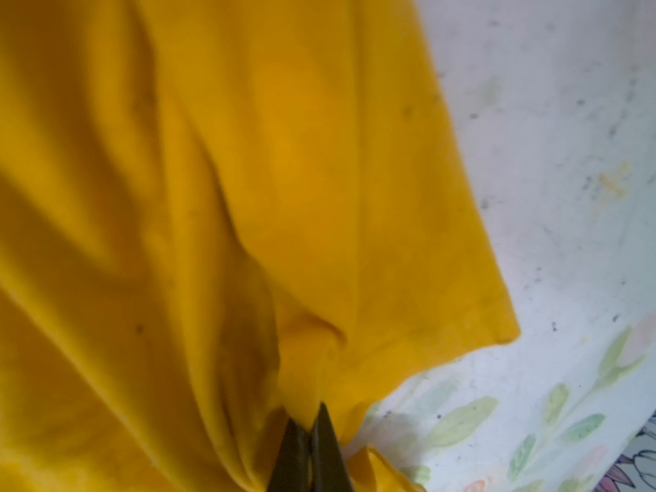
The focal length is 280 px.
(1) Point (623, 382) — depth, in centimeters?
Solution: 23.0 cm
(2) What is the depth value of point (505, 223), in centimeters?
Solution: 12.9 cm
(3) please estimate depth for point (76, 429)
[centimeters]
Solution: 7.4 cm
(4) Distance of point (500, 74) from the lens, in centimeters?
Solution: 10.5 cm
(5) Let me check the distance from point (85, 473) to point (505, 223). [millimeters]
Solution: 181 mm
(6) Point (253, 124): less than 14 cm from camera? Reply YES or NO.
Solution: YES
